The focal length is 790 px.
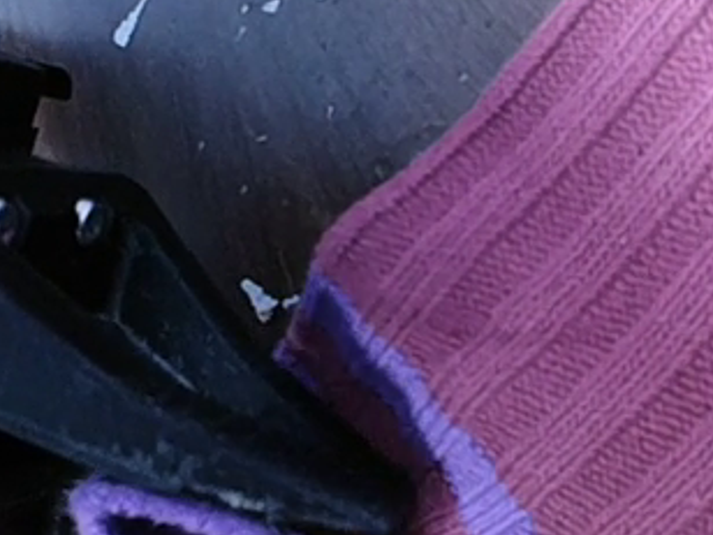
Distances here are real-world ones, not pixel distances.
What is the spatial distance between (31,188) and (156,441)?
49mm

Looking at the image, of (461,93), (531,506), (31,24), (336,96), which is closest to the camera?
(531,506)

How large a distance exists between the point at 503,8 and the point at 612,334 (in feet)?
0.17

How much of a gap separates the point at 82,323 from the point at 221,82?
8.7 cm

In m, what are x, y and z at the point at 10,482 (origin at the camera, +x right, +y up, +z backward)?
(-0.056, -0.034, -0.116)

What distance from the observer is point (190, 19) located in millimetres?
176

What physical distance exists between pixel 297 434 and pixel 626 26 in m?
0.07

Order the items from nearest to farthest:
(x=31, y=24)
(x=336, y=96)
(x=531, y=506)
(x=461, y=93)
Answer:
1. (x=531, y=506)
2. (x=461, y=93)
3. (x=336, y=96)
4. (x=31, y=24)

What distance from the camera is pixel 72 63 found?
22.9cm

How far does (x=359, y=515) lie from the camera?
9.0cm

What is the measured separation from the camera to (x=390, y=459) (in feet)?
0.32

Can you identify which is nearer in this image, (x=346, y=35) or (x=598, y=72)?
(x=598, y=72)

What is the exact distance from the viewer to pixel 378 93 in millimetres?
126

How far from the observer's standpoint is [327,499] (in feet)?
0.29

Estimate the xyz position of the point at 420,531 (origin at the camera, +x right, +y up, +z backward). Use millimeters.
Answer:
(8, -33, -93)

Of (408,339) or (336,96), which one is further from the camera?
(336,96)

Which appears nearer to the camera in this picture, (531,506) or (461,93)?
(531,506)

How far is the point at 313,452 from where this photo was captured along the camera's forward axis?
9.3 centimetres

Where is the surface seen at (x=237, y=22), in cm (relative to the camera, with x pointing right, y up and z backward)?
(-2.6, 5.2, -16.1)

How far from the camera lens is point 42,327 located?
8.1cm

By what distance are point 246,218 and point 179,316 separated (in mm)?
34

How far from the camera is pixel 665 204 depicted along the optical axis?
0.264ft

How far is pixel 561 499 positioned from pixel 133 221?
80 millimetres
